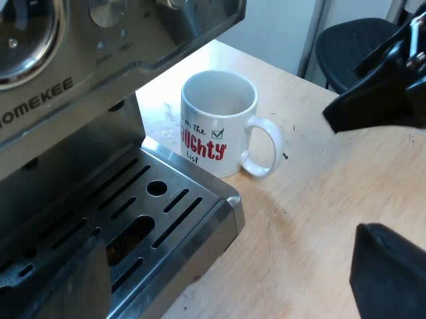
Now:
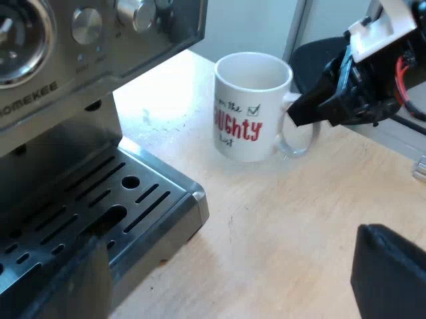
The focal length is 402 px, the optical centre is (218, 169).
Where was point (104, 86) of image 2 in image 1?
[131, 80]
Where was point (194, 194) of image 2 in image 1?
[228, 199]
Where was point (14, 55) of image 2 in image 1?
[15, 44]
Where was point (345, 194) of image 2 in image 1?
[395, 192]
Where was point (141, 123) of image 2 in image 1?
[163, 119]
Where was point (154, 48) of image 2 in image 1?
[190, 31]
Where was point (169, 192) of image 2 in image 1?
[201, 198]
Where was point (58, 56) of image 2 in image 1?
[73, 43]
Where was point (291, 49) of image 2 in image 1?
[314, 33]
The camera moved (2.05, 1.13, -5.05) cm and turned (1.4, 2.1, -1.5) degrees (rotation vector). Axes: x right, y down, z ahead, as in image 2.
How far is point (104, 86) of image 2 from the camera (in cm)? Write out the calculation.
Same point in image 1: (131, 80)
Lens distortion: small
With the camera's turn undone = (131, 80) rotated by (-1.4, -2.1, 1.5) degrees = (118, 87)
Disparity in x = 118 - 104 = 14 px
Pixels from centre = 118 - 218 = -100 px
Depth = (focal length · move right - pixels from centre · move ahead) / disparity = (402 · 2.05 - (-100) · (-5.05)) / 14 = (824.1 - 505) / 14 = 319.1 / 14 = 22.8 cm
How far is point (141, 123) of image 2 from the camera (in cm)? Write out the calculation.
Same point in image 1: (163, 119)
Lens distortion: small
With the camera's turn undone = (163, 119) rotated by (-1.4, -2.1, 1.5) degrees = (149, 127)
Disparity in x = 149 - 141 = 8 px, too small to triangulate
Depth by eye ≈ 57.2 cm
